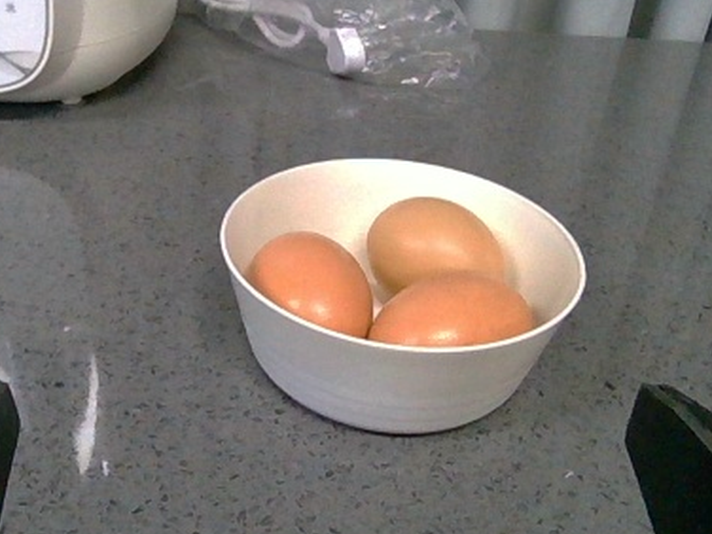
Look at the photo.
> how much left or right till im lined up with the white bowl at 366,385
a: left by 2.6cm
b: right by 2.6cm
b
> How far are the tips of the gripper jaws from the egg at 303,271?
a: 14.7cm
b: 7.8cm
a
> In the direction the fingers point, how far is the white bowl at 366,385 ahead of the jaws?
a: 4.5cm
b: 9.0cm
b
